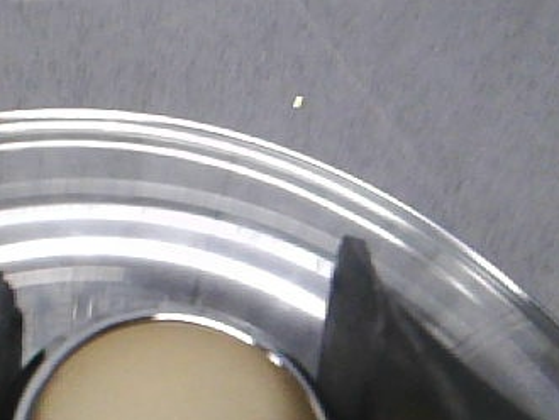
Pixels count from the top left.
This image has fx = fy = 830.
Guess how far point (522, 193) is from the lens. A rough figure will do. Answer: 48 cm
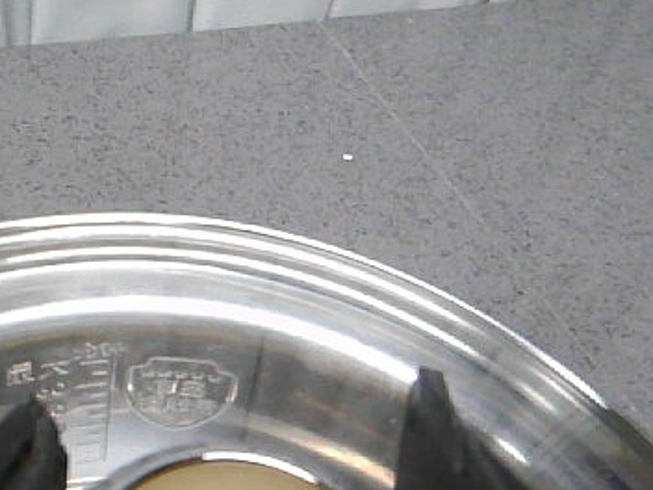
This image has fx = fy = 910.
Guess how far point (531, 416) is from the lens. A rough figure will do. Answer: 19 cm
